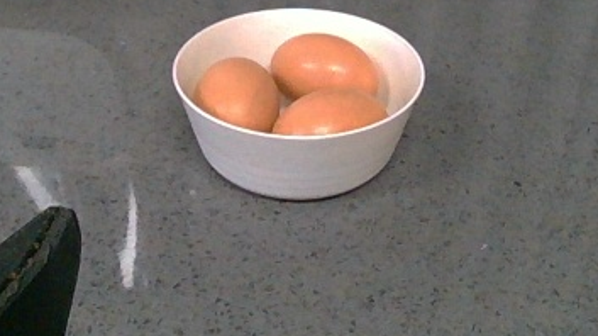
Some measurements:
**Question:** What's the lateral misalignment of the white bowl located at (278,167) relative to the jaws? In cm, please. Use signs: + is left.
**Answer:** +1

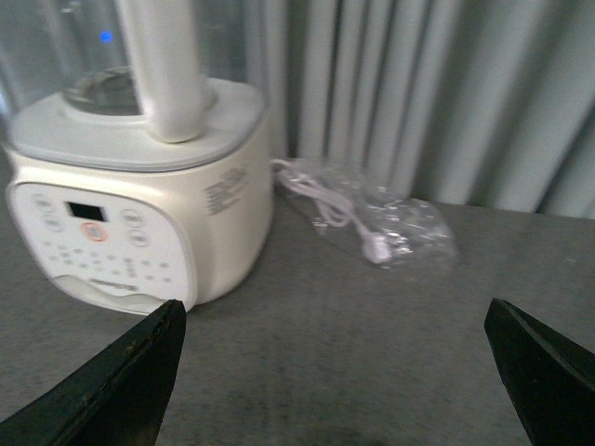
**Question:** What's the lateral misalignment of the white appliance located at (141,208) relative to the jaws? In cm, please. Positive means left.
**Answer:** +12

